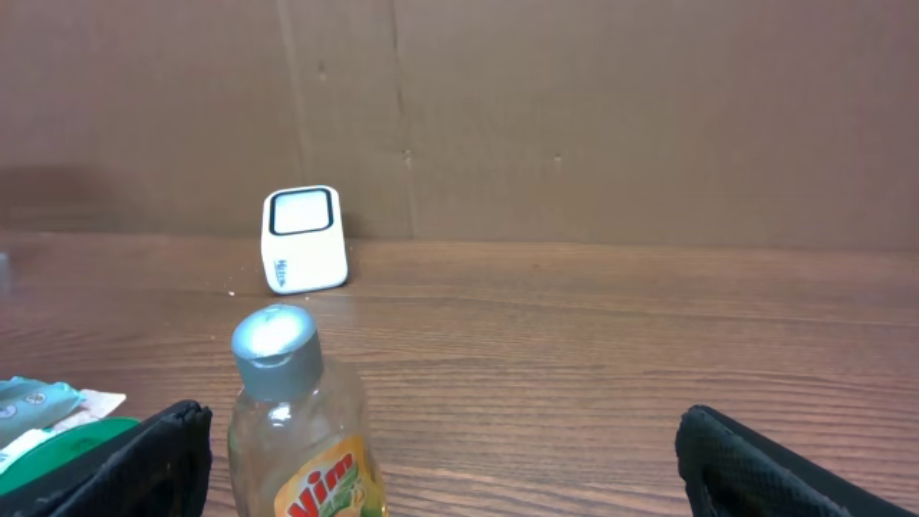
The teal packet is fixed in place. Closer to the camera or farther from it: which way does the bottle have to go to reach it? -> Farther
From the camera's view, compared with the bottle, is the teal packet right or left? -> Left
